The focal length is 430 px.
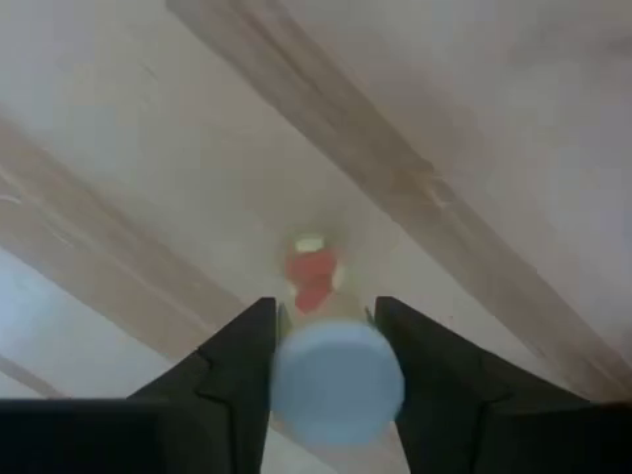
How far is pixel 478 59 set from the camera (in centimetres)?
13.1

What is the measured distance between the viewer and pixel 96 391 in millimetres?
167

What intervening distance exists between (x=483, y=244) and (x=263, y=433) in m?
0.106

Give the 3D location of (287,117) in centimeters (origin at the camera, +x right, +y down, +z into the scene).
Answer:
(-0.9, -3.7, 13.2)

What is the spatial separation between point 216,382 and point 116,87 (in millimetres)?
101

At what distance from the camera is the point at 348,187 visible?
0.143m

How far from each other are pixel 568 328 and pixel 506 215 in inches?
2.34

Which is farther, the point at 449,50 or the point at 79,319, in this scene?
the point at 79,319

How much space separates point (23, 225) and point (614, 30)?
19.5 centimetres

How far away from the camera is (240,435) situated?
0.209 ft

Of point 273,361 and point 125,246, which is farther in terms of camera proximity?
point 125,246

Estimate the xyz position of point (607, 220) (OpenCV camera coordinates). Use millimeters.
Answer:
(102, -6, 157)

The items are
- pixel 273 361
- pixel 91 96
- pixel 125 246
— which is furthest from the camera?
pixel 125 246

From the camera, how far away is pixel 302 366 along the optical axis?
0.082 m

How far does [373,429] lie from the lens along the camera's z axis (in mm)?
85

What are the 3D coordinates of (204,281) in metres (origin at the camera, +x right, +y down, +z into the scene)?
(-0.040, 0.016, 0.152)

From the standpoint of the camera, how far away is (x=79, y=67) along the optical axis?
0.393 ft

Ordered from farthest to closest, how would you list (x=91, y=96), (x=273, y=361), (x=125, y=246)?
(x=125, y=246) > (x=91, y=96) > (x=273, y=361)

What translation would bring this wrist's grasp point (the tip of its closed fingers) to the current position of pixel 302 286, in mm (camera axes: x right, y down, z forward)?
(-8, -2, 40)

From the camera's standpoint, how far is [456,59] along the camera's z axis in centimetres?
13.0

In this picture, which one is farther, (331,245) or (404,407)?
(331,245)

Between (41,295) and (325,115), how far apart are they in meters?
0.119

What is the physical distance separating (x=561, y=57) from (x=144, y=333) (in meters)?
0.168

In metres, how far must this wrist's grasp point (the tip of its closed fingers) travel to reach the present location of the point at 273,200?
0.048

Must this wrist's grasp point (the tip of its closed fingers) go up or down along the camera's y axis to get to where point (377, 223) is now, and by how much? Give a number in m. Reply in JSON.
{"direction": "up", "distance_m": 0.024}

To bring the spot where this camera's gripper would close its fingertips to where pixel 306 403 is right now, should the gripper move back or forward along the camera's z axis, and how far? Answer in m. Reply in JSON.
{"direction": "back", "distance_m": 0.026}

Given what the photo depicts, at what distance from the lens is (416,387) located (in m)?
0.082
